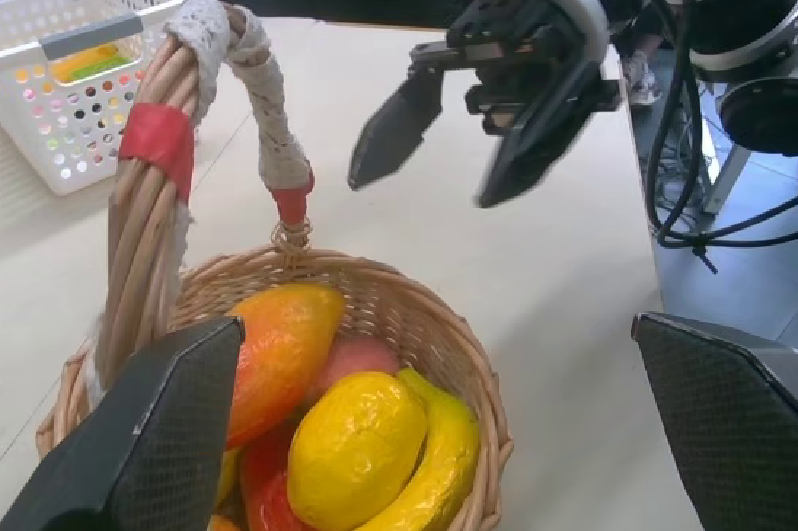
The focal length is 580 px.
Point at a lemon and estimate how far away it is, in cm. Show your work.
Pixel: (360, 438)
Edge pixels: (316, 528), (391, 377)
Span in pixels = sqrt((391 - 316)^2 + (528 - 377)^2) = 169 px
Physical span: about 7.1 cm
Distance from the camera = focal length * physical span / span in pixels = 580 * 7.1 / 169 = 24.4 cm
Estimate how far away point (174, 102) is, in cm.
13.4
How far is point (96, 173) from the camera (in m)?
0.514
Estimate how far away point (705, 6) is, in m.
0.289
